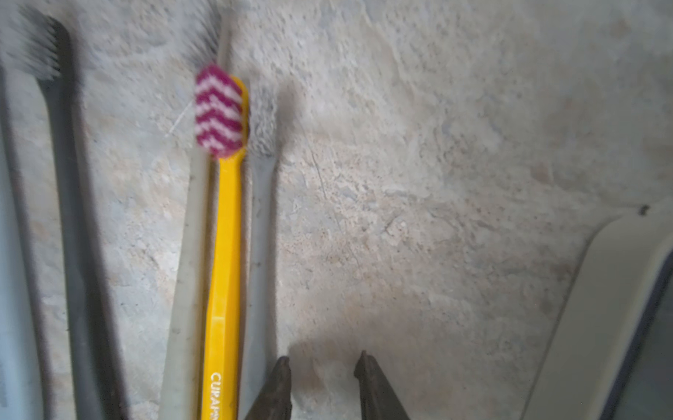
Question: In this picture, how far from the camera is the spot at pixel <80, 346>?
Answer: I'd estimate 87 millimeters.

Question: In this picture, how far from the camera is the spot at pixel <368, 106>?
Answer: I'd estimate 96 millimeters.

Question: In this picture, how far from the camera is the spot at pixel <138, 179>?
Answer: I'd estimate 94 millimeters.

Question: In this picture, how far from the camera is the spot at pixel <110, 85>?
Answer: I'd estimate 94 millimeters.

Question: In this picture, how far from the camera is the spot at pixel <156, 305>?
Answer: I'd estimate 95 millimeters.

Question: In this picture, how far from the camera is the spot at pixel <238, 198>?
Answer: I'd estimate 90 millimeters.

